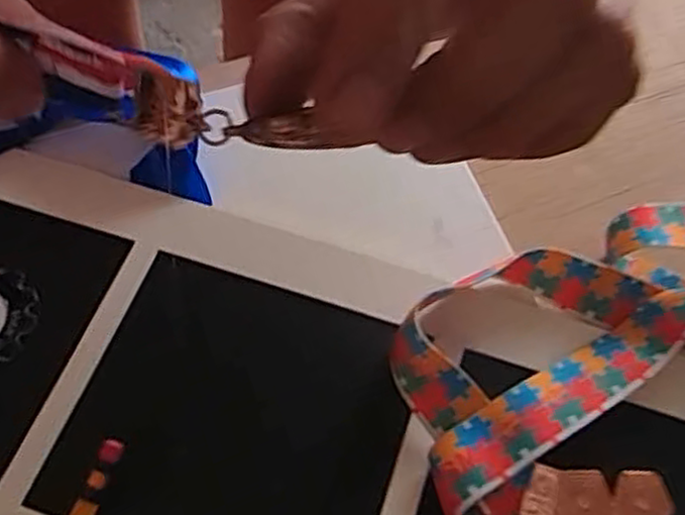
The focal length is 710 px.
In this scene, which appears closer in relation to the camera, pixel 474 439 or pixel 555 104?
pixel 555 104

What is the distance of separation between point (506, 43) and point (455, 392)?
6.18 inches

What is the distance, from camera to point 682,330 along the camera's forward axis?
10.40 inches

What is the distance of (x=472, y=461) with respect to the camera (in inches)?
9.79

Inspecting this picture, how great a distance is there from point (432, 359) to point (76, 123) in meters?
0.192

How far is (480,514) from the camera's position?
24.7 cm

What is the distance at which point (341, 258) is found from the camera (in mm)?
301

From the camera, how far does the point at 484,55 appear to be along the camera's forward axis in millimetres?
132

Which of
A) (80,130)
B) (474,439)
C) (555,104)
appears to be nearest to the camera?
(555,104)

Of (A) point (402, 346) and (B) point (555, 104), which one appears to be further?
(A) point (402, 346)

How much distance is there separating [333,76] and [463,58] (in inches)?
0.99

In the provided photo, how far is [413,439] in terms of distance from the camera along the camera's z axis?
26.3 centimetres

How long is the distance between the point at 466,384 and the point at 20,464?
160 mm

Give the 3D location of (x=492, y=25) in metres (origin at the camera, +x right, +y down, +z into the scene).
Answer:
(0.029, -0.043, 0.128)

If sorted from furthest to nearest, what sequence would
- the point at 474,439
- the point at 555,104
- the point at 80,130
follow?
the point at 80,130 > the point at 474,439 > the point at 555,104

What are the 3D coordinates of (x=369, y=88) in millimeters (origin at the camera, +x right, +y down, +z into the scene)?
(6, -32, 133)

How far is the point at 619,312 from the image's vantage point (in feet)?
0.920

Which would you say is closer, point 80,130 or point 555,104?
point 555,104

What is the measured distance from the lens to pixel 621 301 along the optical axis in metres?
0.280

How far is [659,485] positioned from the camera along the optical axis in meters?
0.254

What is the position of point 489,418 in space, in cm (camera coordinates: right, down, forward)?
(5.4, 5.7, 25.5)

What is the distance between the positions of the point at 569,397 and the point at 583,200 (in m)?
0.093

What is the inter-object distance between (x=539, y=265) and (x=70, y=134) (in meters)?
0.215
